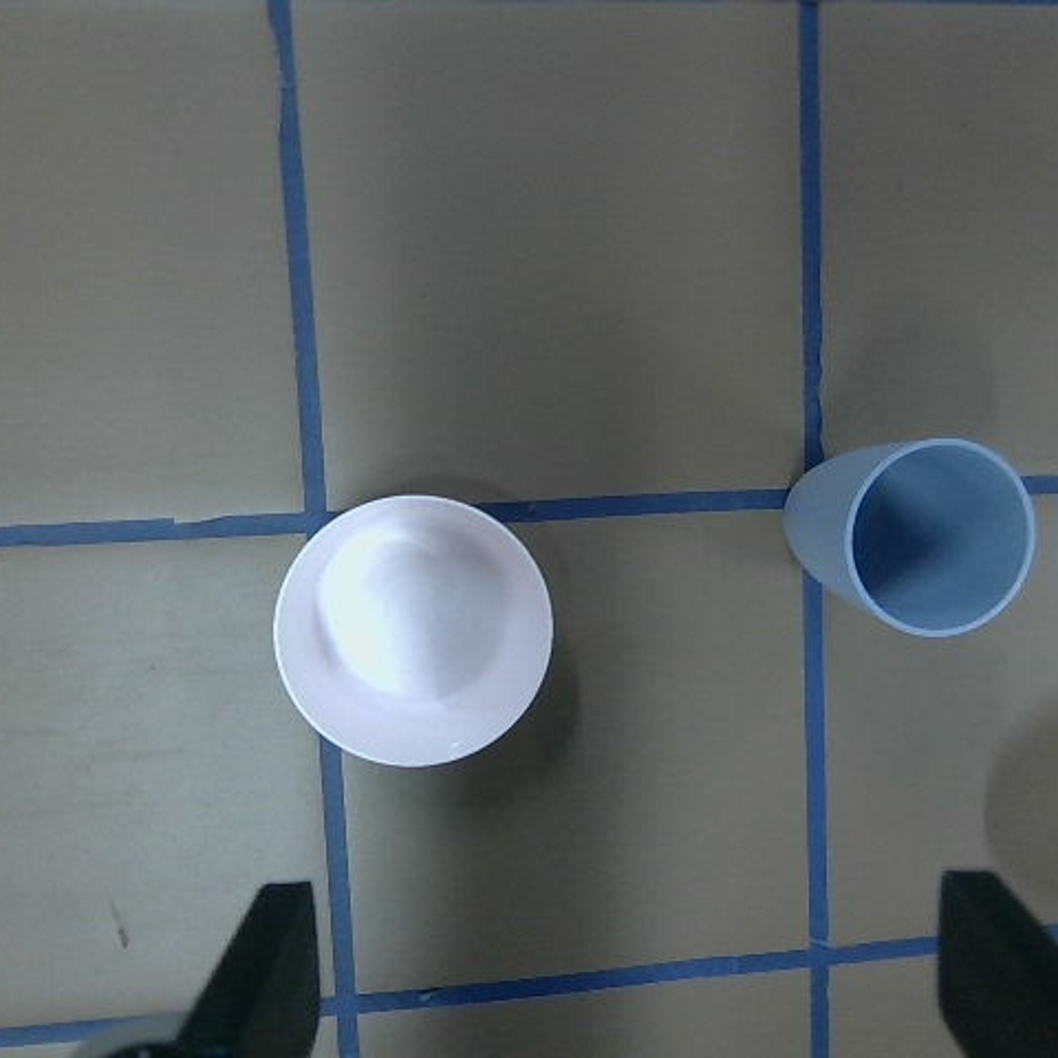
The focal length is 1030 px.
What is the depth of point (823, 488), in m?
0.456
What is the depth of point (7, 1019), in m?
0.499
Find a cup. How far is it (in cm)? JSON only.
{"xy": [915, 530], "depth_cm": 49.2}
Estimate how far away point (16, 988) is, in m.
0.498
